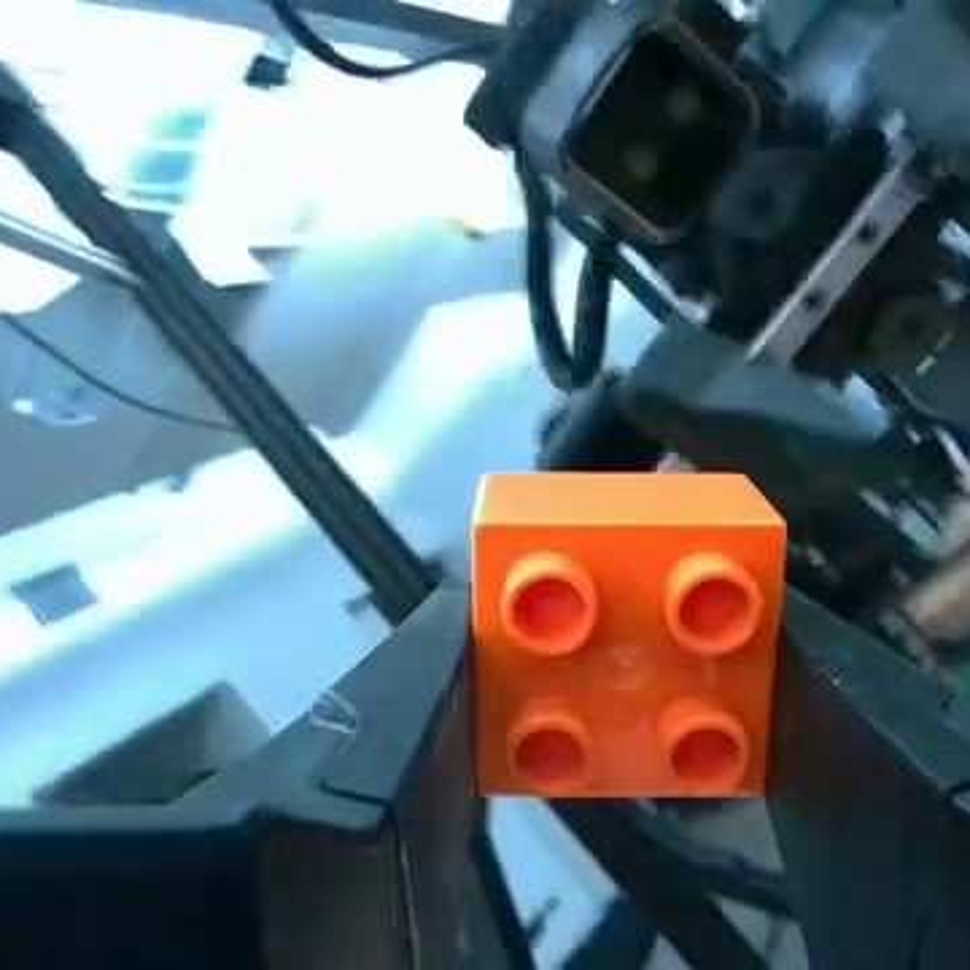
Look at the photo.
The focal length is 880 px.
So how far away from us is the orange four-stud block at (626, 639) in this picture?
0.092 m
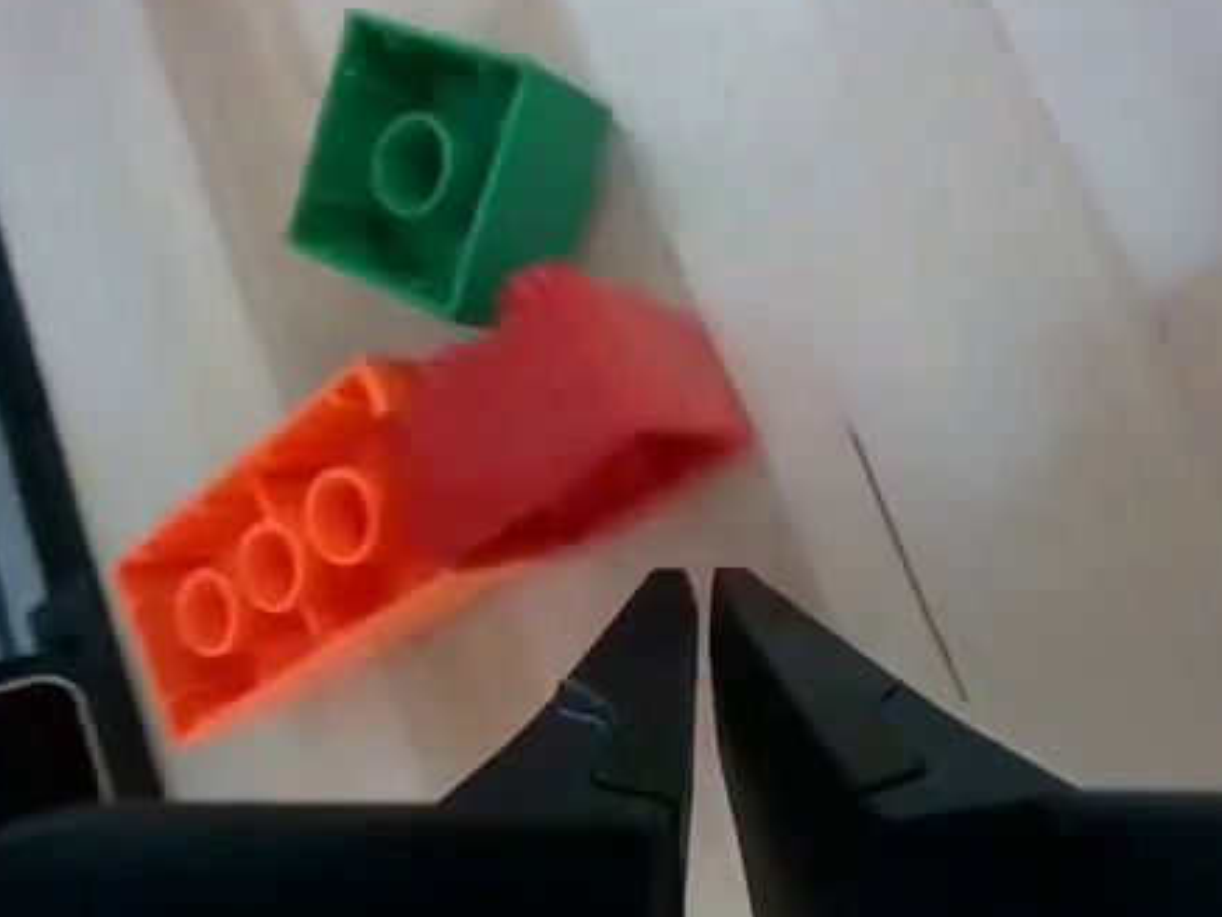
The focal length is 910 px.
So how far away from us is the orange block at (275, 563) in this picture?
0.134 m
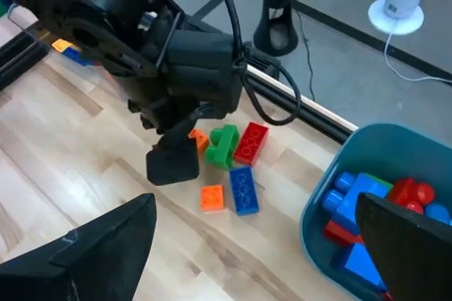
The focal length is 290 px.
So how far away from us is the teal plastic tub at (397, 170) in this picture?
0.368 m
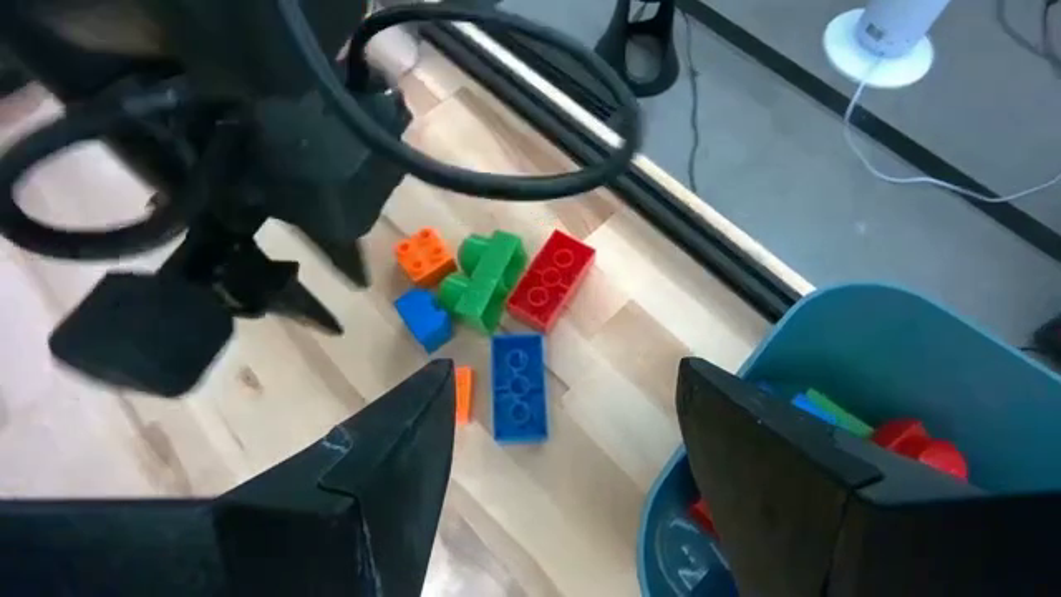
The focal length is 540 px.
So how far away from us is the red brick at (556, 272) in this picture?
0.353 m
